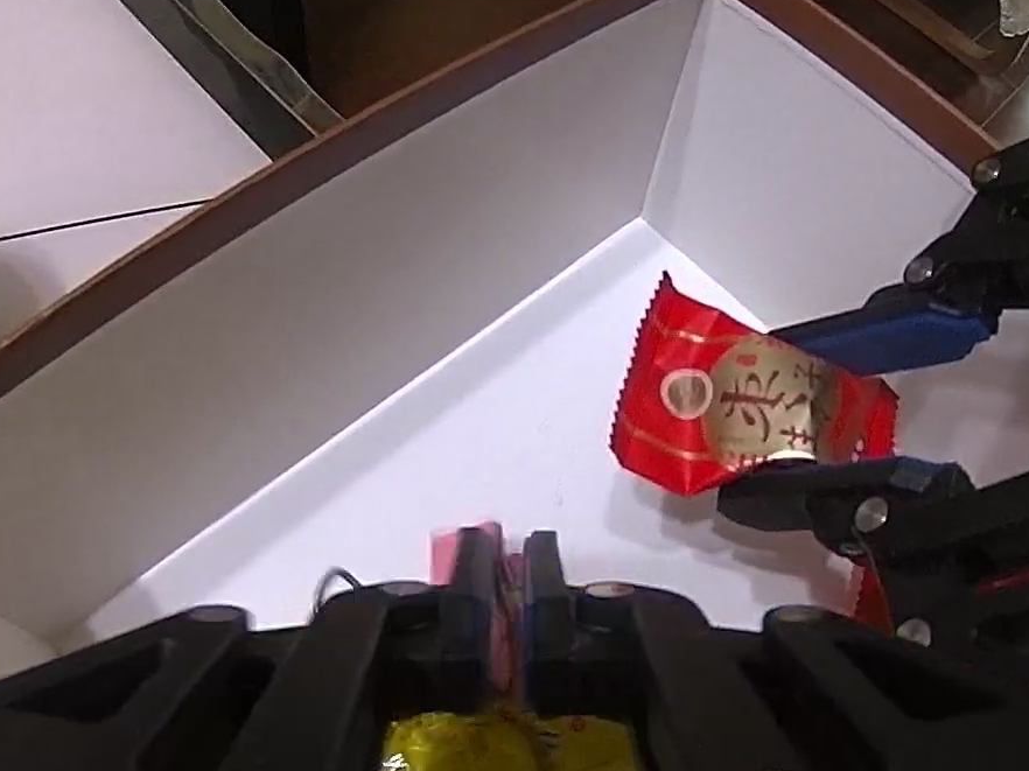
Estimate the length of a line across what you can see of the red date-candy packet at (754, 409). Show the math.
True size ≈ 3.4 cm
Endpoints: (718, 485), (786, 344)
Apparent size = √((786 − 718)² + (485 − 344)²) = 157 px
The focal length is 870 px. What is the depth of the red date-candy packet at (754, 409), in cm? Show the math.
Distance = focal length × true size ÷ apparent size = 870 × 3.4 ÷ 157 = 18.8 cm
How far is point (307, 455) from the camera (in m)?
0.245
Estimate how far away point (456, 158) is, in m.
0.193
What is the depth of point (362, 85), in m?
1.353
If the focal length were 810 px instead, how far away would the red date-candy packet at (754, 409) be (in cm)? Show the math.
Distance = focal length × true size ÷ apparent size = 810 × 3.4 ÷ 157 = 17.5 cm
